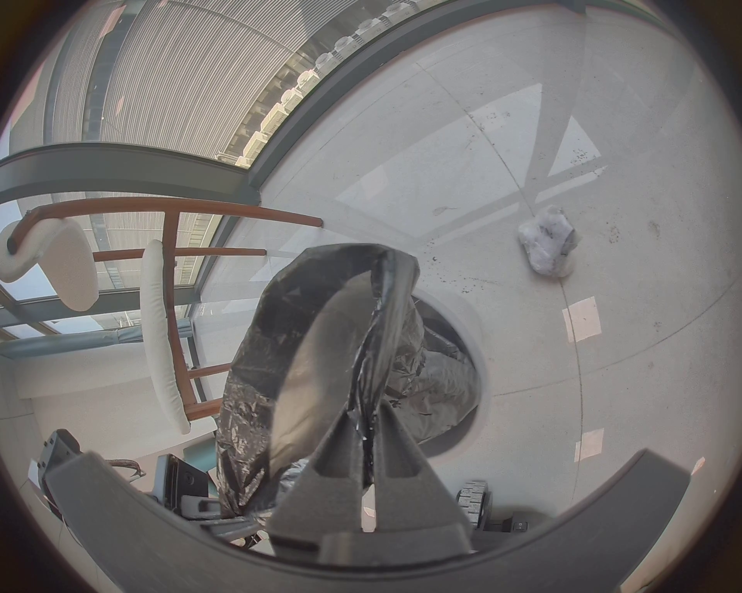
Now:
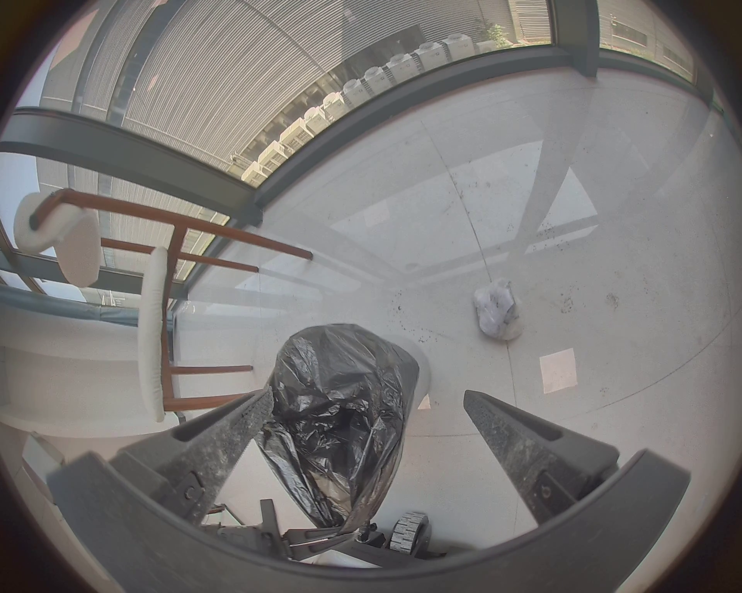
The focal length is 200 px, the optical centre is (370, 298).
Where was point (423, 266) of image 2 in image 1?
[454, 208]
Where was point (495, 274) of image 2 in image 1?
[536, 206]
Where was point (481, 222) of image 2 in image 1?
[510, 152]
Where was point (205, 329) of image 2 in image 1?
[224, 327]
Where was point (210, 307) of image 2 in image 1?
[227, 305]
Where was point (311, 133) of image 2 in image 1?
[297, 98]
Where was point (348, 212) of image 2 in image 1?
[355, 167]
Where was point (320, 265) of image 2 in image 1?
[333, 232]
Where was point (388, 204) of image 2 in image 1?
[399, 150]
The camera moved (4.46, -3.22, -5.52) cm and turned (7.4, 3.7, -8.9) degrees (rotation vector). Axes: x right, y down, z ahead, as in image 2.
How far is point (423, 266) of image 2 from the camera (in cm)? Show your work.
In image 1: (454, 208)
Lens distortion: too large to triangulate
Depth: about 45.2 cm
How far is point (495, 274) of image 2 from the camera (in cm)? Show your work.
In image 1: (536, 206)
Lens distortion: too large to triangulate
Depth: about 37.3 cm
